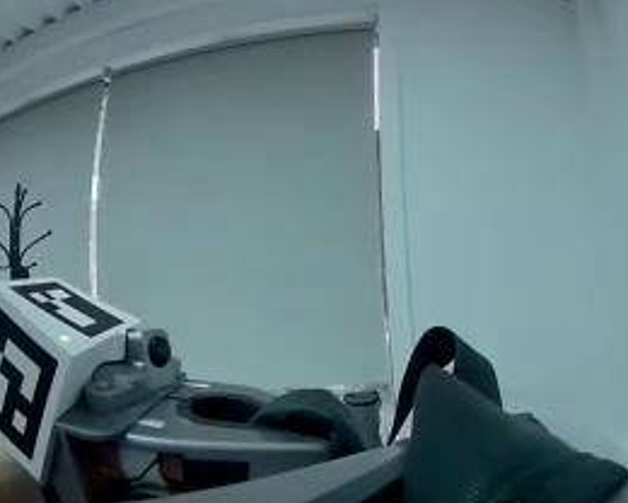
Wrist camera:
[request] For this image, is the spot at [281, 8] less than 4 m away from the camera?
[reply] yes
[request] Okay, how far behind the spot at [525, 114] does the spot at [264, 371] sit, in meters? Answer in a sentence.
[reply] Along the optical axis, the spot at [264, 371] is offset behind the spot at [525, 114] by 0.44 m.
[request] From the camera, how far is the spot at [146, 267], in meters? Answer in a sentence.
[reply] The camera is separated from the spot at [146, 267] by 2.16 m.
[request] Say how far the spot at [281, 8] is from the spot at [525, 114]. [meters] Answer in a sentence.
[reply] The spot at [281, 8] and the spot at [525, 114] are 1.43 m apart.
